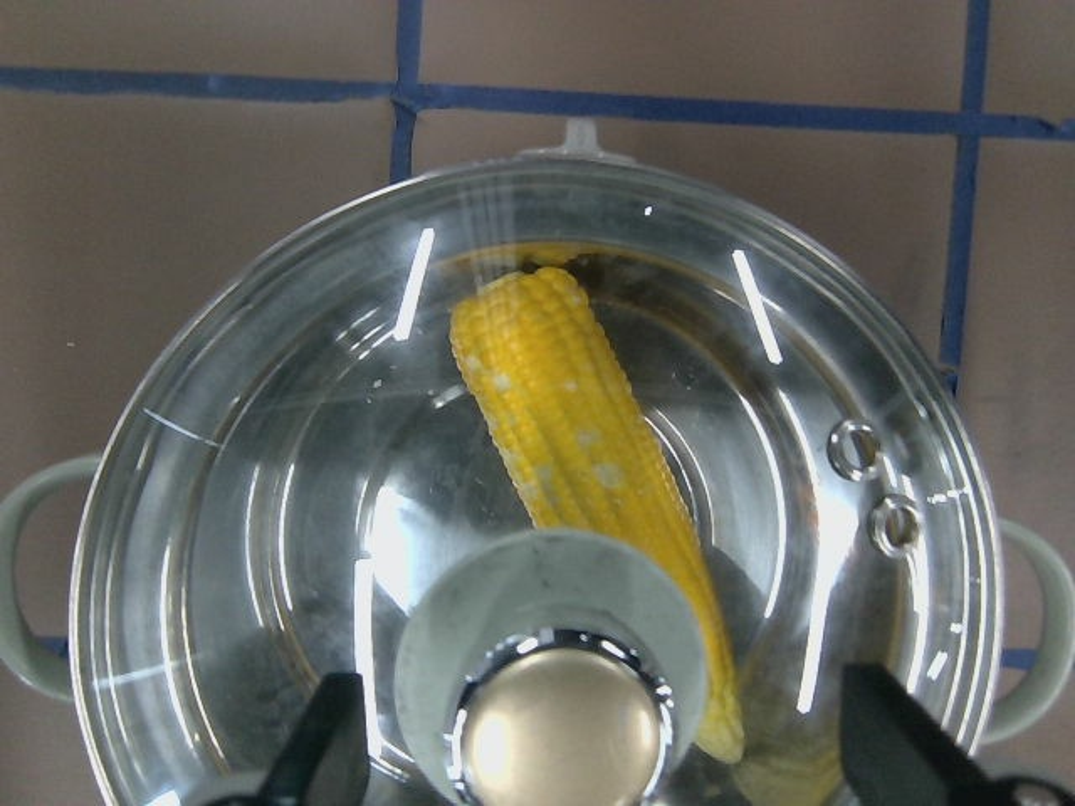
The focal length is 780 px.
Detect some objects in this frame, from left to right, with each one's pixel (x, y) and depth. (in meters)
silver metal pot: [272, 506]; 0.255 m
yellow corn cob: [565, 420]; 0.237 m

